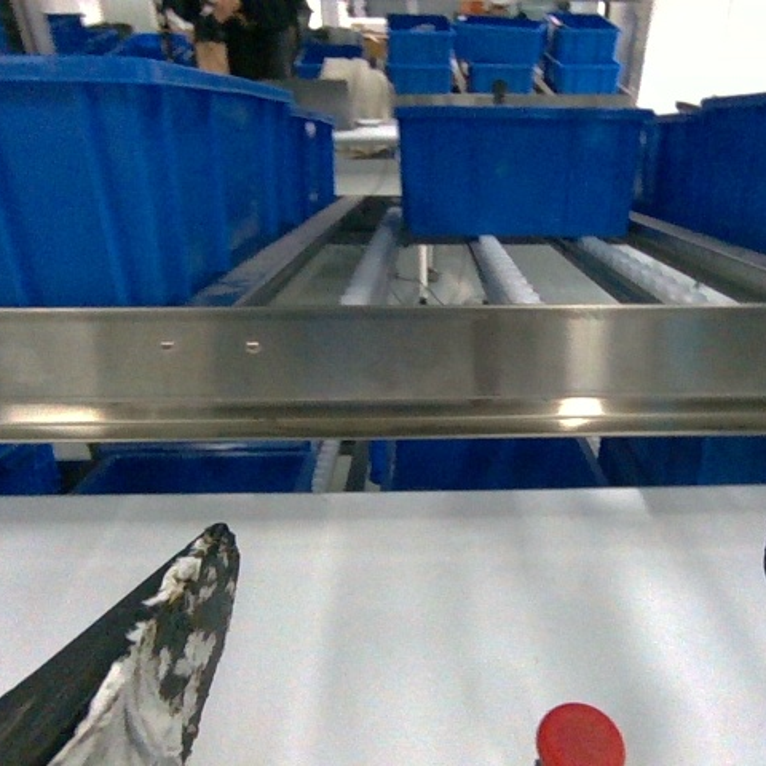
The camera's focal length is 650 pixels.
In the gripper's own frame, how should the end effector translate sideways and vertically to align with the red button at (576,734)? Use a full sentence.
The sideways and vertical offset from the gripper's axis to the red button at (576,734) is 2 inches to the right and 7 inches down.
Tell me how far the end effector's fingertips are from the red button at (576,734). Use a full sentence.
From the fingertips, the distance to the red button at (576,734) comes to 7 inches.
